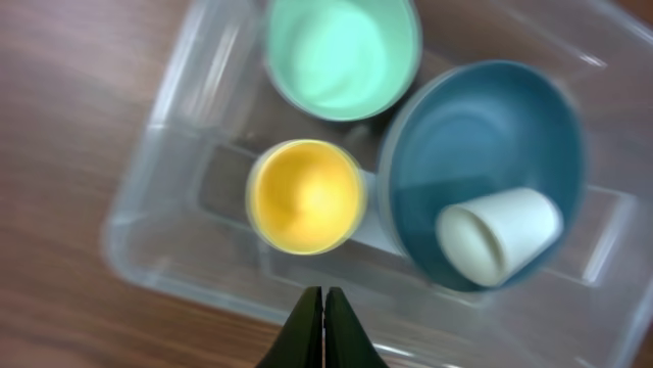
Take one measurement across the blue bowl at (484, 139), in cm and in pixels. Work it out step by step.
Real size ≈ 19.6 cm
Opposite edges: (404, 249), (564, 98)
Size in the image = √((564 − 404)² + (249 − 98)²) = 220 px
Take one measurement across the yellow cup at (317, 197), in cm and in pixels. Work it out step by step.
Real size ≈ 7.9 cm
Opposite edges: (247, 197), (365, 197)
Size in the image = 365 − 247 = 118 px
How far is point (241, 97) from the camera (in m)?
0.309
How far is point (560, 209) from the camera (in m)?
0.318
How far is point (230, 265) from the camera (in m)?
0.326
